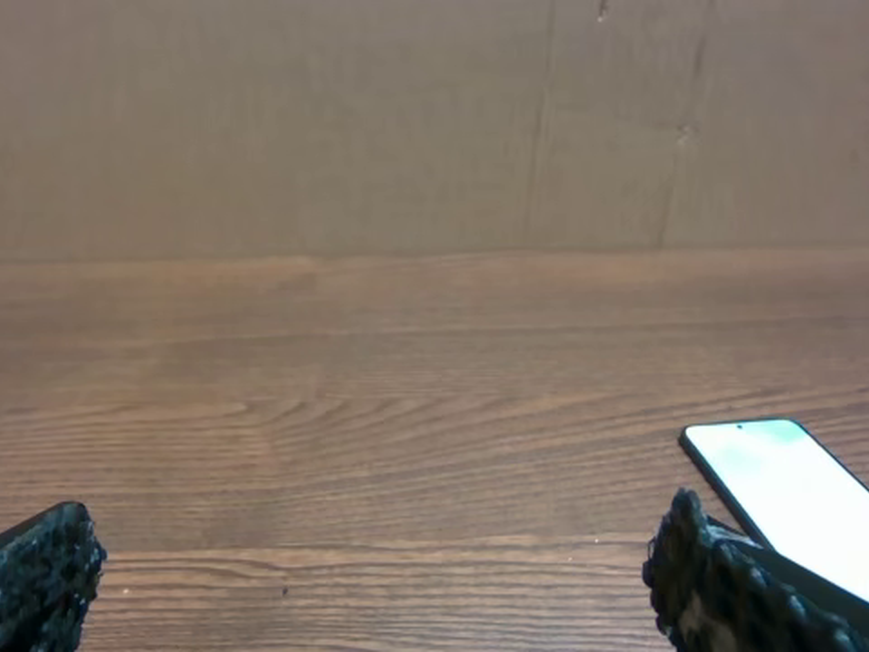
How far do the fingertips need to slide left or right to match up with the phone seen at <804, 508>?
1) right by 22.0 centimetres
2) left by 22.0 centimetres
1
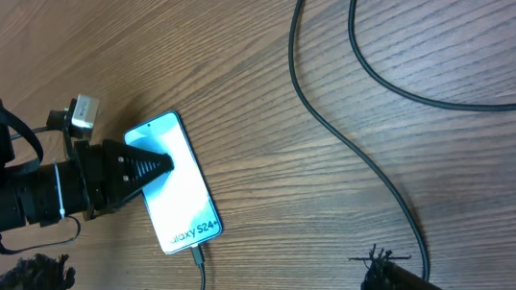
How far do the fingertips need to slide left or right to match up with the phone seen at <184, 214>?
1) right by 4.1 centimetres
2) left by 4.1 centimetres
2
